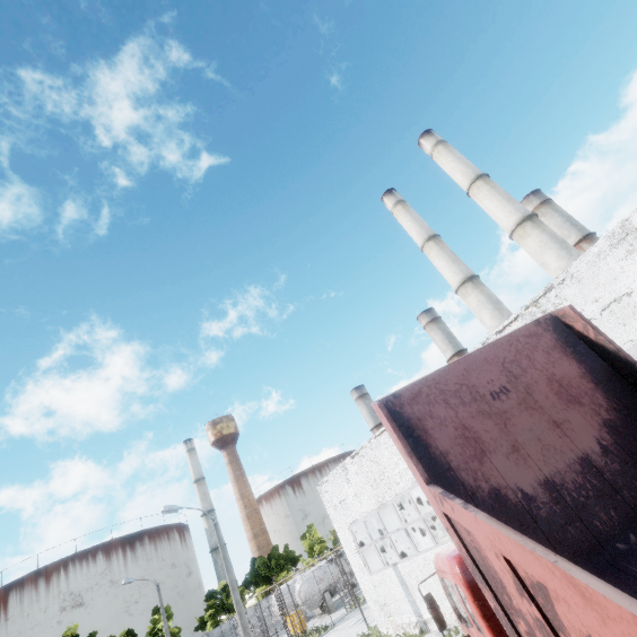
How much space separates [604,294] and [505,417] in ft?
27.9

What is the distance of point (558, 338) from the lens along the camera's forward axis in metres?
4.97

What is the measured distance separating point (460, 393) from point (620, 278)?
870 cm

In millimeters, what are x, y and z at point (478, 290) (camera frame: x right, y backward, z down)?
(14862, -32995, -2536)

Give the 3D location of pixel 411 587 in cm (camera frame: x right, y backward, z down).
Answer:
(427, -1611, 1227)

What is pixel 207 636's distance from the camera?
3949cm

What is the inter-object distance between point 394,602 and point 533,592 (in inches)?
740

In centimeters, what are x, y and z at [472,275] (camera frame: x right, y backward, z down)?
(1465, -3375, -409)

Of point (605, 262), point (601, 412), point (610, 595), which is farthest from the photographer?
point (605, 262)

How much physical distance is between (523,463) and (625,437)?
1.27 m

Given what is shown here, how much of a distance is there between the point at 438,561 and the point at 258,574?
53.9 m

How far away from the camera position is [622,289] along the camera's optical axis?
32.3ft

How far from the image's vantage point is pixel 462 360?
496cm

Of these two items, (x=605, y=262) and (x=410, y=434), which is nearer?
(x=410, y=434)

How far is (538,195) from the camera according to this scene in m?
71.8

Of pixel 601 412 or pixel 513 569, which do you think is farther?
pixel 601 412

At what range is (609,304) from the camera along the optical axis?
10107mm

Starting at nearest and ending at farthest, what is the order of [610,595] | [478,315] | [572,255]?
[610,595] → [572,255] → [478,315]

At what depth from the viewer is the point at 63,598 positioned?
8084cm

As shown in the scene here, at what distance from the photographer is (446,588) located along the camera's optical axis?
5.98 meters

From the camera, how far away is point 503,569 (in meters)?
2.70

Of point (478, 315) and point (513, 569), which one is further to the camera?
point (478, 315)

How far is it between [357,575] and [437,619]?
15.9m
